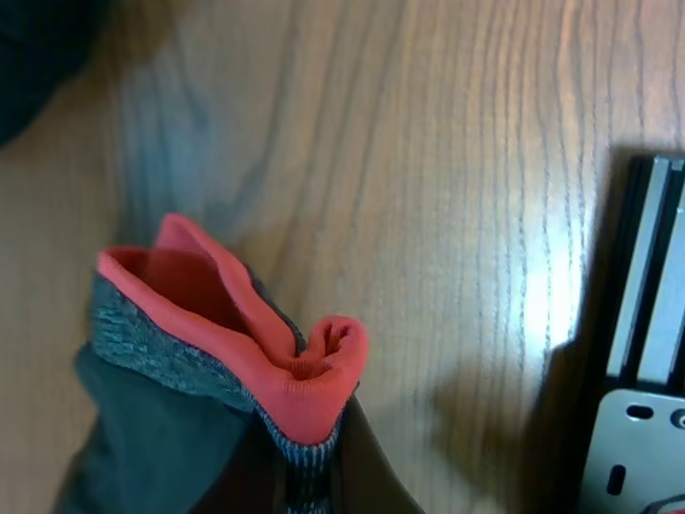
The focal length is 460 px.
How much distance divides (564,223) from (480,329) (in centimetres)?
6.6

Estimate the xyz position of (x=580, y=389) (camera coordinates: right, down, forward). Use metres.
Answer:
(0.122, 0.068, 0.246)

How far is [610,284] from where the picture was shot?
23.1cm

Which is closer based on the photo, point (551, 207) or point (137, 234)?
point (551, 207)

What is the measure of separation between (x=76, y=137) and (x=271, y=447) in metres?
0.247

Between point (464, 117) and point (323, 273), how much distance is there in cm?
10.6

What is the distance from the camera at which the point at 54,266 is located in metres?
0.268

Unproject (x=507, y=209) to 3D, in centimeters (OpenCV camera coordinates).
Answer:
(8.1, -2.4, 23.4)

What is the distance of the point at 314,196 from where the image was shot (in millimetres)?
243

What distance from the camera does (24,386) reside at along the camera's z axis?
28.6 centimetres

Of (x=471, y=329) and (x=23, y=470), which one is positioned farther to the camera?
(x=23, y=470)

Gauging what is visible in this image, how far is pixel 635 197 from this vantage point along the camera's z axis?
21.6 centimetres

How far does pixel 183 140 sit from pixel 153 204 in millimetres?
40

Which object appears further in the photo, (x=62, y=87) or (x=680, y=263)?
(x=62, y=87)

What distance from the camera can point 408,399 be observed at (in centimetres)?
25.8

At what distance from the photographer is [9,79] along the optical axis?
0.209 metres

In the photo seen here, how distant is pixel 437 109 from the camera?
22.9cm
